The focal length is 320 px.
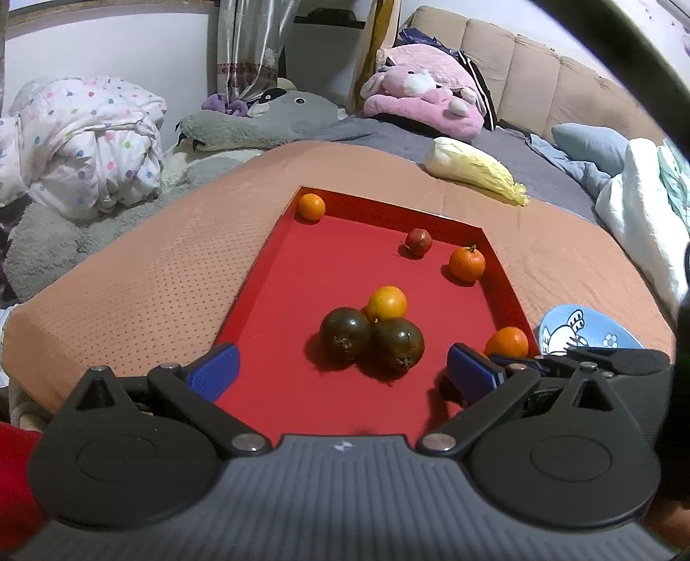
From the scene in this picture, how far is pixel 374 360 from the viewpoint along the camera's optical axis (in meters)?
0.238

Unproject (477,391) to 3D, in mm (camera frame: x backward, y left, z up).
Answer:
(-109, -50, -45)

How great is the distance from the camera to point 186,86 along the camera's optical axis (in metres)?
1.176

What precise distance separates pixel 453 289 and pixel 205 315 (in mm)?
245

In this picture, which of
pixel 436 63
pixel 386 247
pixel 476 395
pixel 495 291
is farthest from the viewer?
pixel 436 63

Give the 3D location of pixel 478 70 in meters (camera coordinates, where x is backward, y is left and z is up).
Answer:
(-1.218, -0.632, 0.953)

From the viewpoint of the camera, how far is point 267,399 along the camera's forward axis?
19.6cm

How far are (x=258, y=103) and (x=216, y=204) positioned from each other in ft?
3.660

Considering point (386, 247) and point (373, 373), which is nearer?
point (373, 373)

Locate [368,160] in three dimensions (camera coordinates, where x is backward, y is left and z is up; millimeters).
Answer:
(-582, -45, 209)

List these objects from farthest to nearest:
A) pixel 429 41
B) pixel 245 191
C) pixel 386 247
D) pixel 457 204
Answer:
1. pixel 429 41
2. pixel 457 204
3. pixel 245 191
4. pixel 386 247

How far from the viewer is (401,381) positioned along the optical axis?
227 mm

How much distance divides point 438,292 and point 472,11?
2.061m

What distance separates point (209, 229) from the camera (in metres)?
0.342

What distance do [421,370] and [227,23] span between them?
1.590m

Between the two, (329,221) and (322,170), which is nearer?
(329,221)

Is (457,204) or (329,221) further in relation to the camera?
(457,204)

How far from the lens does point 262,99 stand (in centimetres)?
126.6

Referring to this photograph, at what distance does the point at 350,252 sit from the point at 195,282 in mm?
166

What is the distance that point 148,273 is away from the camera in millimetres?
275

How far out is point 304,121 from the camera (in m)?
1.176

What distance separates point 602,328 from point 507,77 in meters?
1.804

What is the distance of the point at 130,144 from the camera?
594 mm
